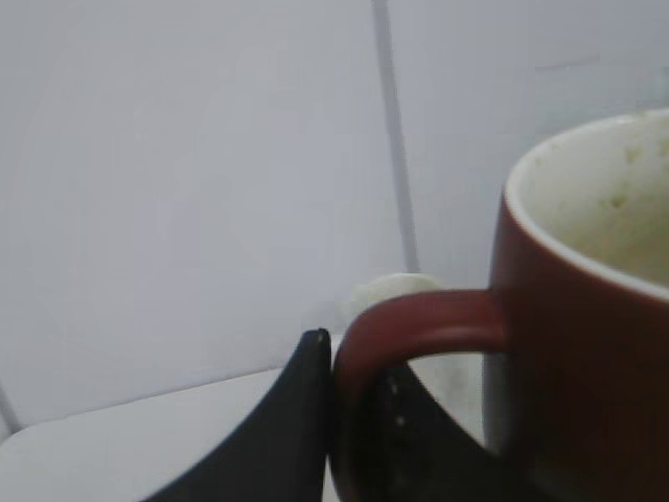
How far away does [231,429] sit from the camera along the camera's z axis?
42.2cm

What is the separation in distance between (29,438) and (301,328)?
25.7 centimetres

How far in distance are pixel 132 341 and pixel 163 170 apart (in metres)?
0.161

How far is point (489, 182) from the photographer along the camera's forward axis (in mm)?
447

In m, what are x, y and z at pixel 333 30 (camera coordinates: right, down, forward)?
(0.000, -0.152, 0.388)

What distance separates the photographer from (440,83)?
41.1 centimetres

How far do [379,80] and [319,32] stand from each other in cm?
5.8

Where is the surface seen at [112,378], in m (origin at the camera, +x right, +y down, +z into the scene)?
(-0.203, 0.131, 0.473)

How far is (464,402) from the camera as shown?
1.312 ft

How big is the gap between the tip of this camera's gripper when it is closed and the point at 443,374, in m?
0.290

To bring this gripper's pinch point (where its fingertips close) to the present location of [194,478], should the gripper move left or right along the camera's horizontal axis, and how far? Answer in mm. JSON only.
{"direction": "left", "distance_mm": 20}

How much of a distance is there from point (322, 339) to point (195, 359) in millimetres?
398

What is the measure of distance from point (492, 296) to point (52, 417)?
1.664ft

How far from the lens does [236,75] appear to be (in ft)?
1.285

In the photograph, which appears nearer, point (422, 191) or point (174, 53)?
point (174, 53)

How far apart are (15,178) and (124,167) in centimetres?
8.2

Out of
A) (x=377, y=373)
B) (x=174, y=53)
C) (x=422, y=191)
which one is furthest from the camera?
(x=422, y=191)

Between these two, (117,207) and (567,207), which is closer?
(567,207)

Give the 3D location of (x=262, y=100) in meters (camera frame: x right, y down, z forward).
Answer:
(-0.056, -0.103, 0.400)

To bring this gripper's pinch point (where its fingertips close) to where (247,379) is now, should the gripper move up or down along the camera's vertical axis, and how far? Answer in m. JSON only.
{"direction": "down", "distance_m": 0.099}

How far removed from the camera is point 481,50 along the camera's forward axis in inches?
15.97

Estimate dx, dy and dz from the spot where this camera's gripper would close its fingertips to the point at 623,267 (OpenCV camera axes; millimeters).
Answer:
(65, -28, 2)

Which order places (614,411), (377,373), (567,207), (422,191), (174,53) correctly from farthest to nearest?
(422,191), (174,53), (567,207), (377,373), (614,411)

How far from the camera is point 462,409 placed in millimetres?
394

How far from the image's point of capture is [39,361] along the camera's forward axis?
45.7cm

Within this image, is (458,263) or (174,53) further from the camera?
(458,263)

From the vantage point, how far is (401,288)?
1.419 ft
